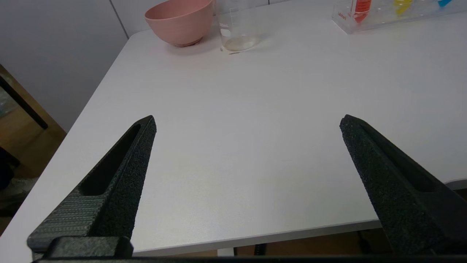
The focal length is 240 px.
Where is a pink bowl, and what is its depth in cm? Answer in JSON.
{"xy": [179, 18], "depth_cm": 44.3}
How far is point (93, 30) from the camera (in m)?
0.65
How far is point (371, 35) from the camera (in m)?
0.40
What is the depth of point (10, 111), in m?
2.15
